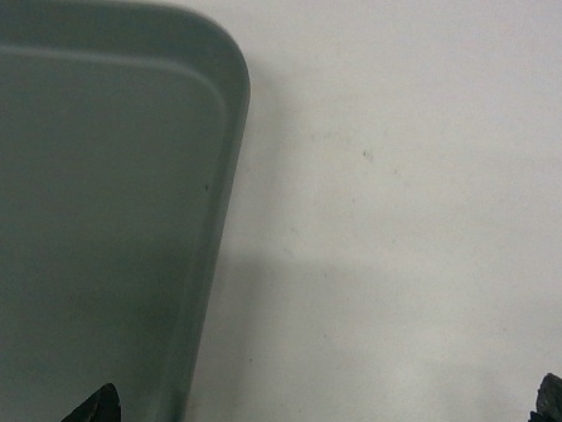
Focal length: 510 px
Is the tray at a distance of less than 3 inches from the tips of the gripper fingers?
Nope
